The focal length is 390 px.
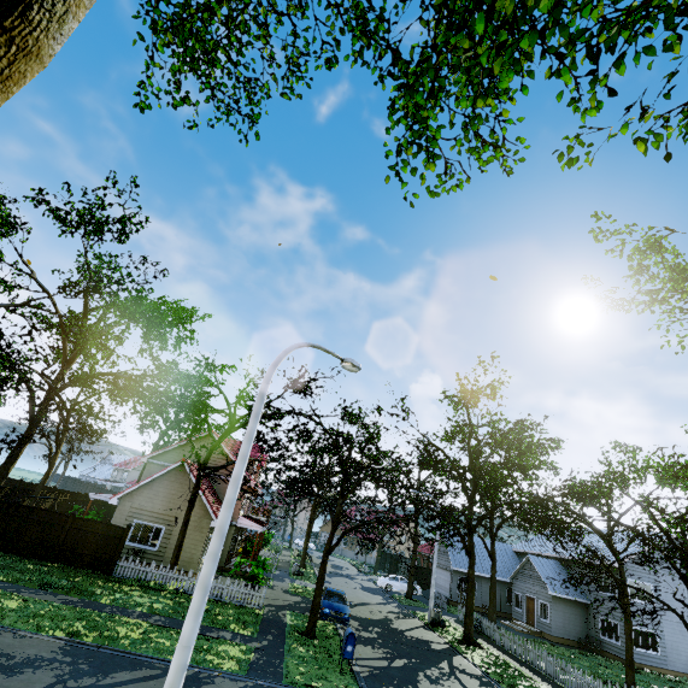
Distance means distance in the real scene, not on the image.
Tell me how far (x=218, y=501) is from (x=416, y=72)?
29031 mm

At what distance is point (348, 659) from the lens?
1606 centimetres

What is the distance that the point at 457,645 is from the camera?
22.7m

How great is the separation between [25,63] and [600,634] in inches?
1664

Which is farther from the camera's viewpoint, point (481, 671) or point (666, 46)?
point (481, 671)

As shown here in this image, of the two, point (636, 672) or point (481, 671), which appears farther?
point (636, 672)

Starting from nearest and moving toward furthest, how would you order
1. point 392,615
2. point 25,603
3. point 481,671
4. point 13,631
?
point 13,631 → point 25,603 → point 481,671 → point 392,615

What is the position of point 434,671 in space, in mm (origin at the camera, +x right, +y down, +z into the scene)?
(4050, 14722, 17008)

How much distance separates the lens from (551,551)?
119ft

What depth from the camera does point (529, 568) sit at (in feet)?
113

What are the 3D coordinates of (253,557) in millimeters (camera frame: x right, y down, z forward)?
(-7120, 16861, 30045)

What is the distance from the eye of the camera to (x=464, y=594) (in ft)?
122

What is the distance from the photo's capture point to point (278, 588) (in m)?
27.1

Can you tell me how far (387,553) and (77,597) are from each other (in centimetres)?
5574

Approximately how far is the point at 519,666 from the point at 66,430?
34053 mm

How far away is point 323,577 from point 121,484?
72.6 metres

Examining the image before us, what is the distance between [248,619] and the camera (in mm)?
17809

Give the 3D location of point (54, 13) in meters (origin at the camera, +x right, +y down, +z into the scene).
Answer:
(-3.69, -4.20, 4.99)

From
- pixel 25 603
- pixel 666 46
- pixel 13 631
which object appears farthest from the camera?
pixel 25 603

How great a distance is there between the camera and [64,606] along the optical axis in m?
14.5

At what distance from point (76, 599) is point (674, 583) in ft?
128

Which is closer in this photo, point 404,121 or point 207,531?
point 404,121

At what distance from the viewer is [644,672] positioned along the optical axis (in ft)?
82.5
